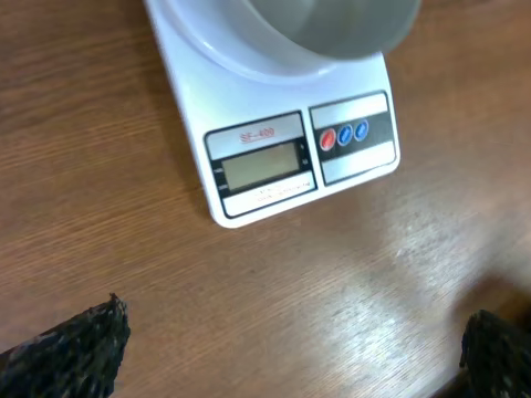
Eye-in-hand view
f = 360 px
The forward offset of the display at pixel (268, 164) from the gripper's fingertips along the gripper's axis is 5.9 inches.
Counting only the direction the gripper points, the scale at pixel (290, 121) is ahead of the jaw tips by 6.5 inches.
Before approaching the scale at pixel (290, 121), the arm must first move 0.3 inches left and 0.6 inches up.
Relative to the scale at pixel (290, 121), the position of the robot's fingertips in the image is lower.
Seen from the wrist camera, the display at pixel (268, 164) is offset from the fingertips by 0.8 inches left.
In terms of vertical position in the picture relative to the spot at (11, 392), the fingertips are further up.
